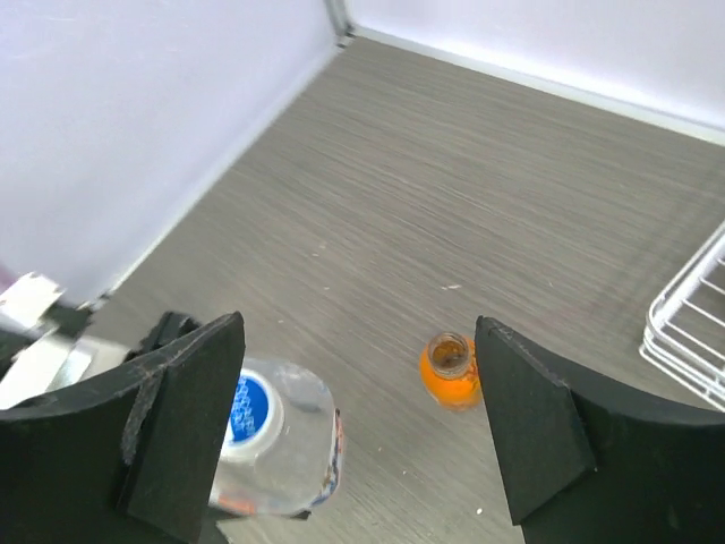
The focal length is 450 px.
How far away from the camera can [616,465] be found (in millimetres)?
65

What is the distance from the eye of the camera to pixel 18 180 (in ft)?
1.88

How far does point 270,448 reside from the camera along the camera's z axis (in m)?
0.18

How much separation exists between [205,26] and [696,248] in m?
0.71

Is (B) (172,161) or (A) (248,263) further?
(B) (172,161)

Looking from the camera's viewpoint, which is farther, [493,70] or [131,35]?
[493,70]

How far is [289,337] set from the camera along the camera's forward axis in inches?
21.97

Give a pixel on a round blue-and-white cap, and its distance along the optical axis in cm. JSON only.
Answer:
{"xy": [244, 409], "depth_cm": 18.3}

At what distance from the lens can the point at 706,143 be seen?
1.738ft

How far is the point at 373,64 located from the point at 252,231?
0.35m

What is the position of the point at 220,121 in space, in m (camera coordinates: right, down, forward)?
(-0.244, -0.253, 0.748)

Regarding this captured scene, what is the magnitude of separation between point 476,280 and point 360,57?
0.47 metres

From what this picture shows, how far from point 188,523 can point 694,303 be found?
51.7cm

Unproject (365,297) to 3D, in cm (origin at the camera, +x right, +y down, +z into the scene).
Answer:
(0.1, 3.3, 55.7)

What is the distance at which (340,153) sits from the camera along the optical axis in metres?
0.67

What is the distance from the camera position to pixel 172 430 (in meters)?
0.10

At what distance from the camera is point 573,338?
47.2 centimetres

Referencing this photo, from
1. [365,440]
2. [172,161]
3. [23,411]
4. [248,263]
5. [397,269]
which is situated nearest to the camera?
[23,411]
